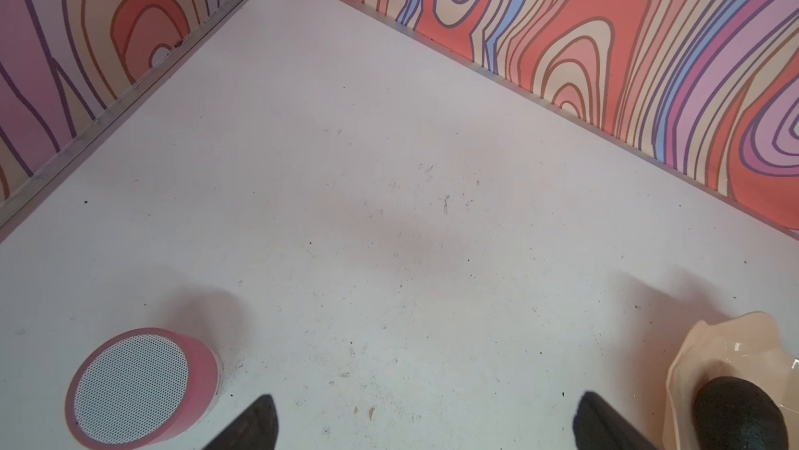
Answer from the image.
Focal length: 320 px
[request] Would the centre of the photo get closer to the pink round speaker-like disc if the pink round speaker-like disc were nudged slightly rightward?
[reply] yes
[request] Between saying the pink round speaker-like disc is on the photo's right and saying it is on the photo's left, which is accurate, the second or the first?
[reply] the second
